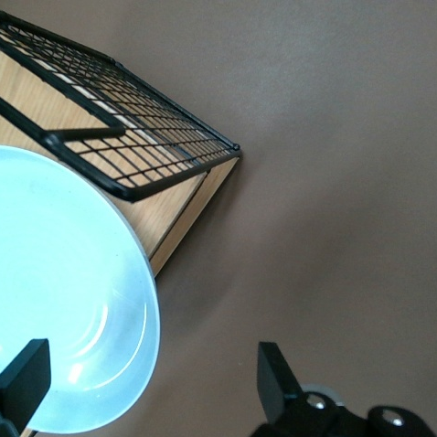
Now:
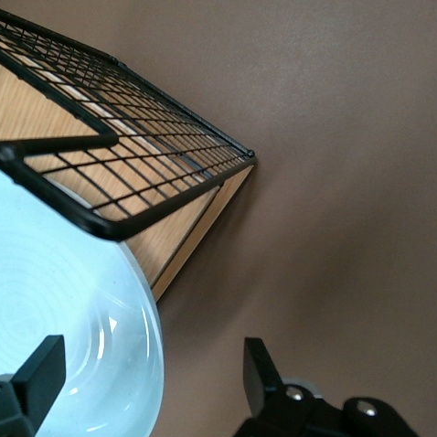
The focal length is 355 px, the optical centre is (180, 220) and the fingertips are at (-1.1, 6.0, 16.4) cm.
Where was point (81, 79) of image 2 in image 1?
[88, 80]
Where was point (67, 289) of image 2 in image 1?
[75, 261]
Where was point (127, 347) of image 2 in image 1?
[127, 313]
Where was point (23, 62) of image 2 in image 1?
[42, 66]
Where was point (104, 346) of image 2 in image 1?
[107, 312]
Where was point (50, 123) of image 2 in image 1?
[62, 118]
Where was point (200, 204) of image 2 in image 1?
[190, 187]
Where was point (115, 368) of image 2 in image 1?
[117, 332]
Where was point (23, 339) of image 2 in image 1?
[34, 308]
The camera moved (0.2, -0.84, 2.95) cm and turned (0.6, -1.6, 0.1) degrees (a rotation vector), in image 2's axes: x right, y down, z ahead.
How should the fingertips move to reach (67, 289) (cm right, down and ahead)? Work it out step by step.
Match in image 1: (75, 261)
Lens distortion: small
Without the rotation = (75, 261) rotated by (-0.6, 1.6, -0.1) degrees = (86, 265)
Parallax in y = 265 - 289 = -24 px
Pixels from centre = 265 - 220 = 45 px
Depth = (focal length * move down - pixels from centre * move ahead) / parallax = (355 * (-0.84) - 45 * 2.95) / (-24) = (-298.2 - 132.75) / (-24) = -430.95 / (-24) = 18.0 cm
Right of the camera = (x - centre x) * depth / focal length = (67 - 180) * 18.0 / 355 = -5.7 cm
Down from the camera = (y - centre y) * depth / focal length = (289 - 220) * 18.0 / 355 = 3.5 cm
From the fingertips = (right, down, depth) - fingertips = (-5.7, 3.5, 18.0) - (-1.1, 6.0, 16.4) = (-4.6, -2.5, 1.6) cm
Would the fingertips close on that exact spot? no
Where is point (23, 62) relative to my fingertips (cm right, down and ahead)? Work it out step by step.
Match in image 1: (42, 66)
Lens distortion: small
Without the rotation = (42, 66) rotated by (-0.6, 1.6, -0.1) degrees = (54, 72)
Parallax in x = 54 - 23 = 31 px
Pixels from centre = 54 - 180 = -126 px
Depth = (focal length * move right - pixels from centre * move ahead) / parallax = (355 * 0.2 - (-126) * 2.95) / 31 = (71 - (-371.7)) / 31 = 442.7 / 31 = 14.3 cm
Right of the camera: about -6.4 cm
Down from the camera: about -6.5 cm
From the fingertips = (right, down, depth) - fingertips = (-6.4, -6.5, 14.3) - (-1.1, 6.0, 16.4) = (-5.3, -12.5, -2.1) cm
Would the fingertips close on that exact spot? no
